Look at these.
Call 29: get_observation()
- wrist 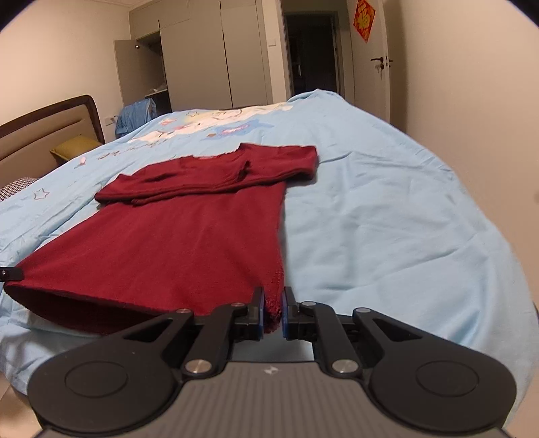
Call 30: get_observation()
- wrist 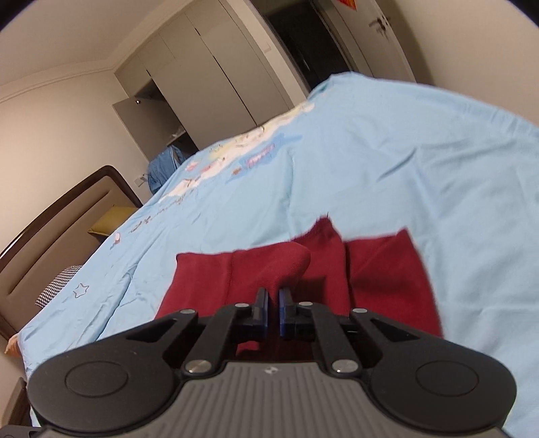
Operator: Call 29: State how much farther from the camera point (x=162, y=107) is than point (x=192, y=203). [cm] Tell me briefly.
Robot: Roughly 249.7 centimetres farther from the camera.
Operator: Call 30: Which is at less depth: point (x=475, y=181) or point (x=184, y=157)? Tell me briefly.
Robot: I'd say point (x=475, y=181).
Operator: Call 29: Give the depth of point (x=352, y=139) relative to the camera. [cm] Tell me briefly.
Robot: Its depth is about 58.9 centimetres.
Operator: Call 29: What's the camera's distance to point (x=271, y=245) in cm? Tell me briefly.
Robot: It's about 26.3 centimetres away.
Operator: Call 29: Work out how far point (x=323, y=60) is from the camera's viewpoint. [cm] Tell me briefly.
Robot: Roughly 355.6 centimetres from the viewpoint.
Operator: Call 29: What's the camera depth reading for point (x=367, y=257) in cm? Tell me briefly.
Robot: I'd estimate 25.9 centimetres.
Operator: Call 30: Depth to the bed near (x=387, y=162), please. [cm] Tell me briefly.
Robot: Around 33.5 centimetres.
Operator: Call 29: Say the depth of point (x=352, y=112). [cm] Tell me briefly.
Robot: 80.2 centimetres, roughly.
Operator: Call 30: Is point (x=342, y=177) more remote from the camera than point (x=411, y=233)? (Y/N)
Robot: Y
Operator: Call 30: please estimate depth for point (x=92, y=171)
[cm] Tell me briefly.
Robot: Depth: 202.2 centimetres.
